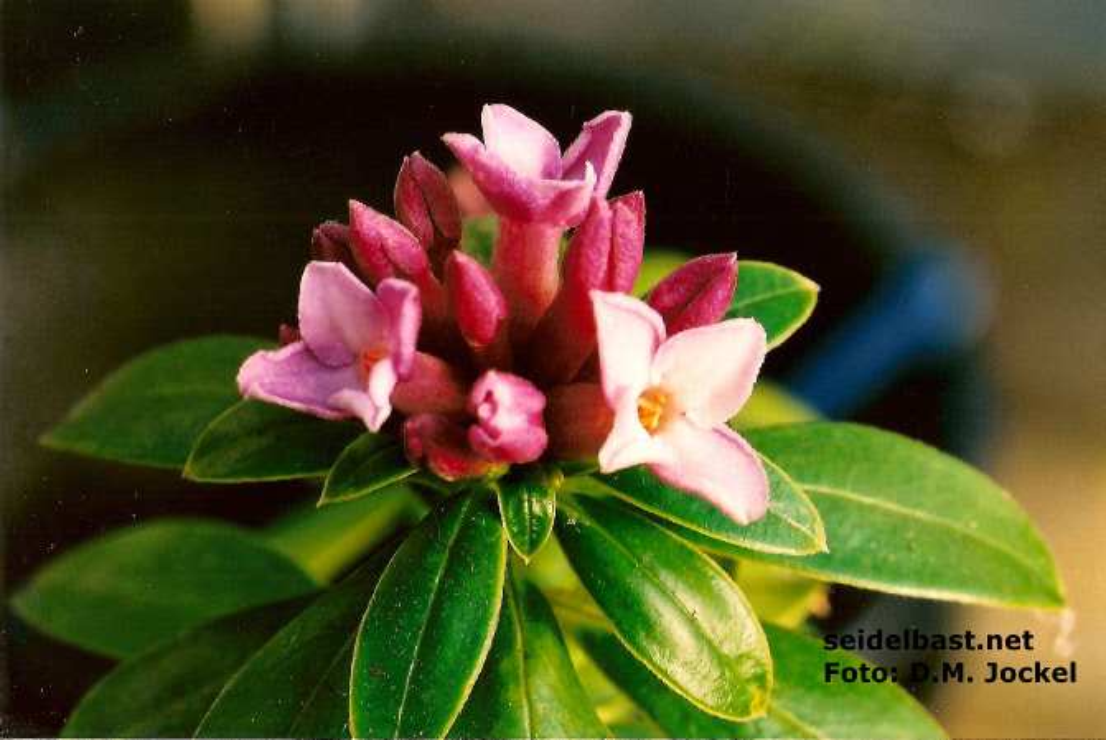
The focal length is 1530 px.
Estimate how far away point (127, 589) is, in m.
0.162
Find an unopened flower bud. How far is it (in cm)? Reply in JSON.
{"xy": [582, 276], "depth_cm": 10.5}
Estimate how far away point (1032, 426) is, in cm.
18.5
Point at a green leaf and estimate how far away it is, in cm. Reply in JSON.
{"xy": [910, 519], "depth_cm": 12.9}
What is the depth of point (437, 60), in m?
0.173
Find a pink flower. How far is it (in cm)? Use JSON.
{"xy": [536, 196], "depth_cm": 10.2}
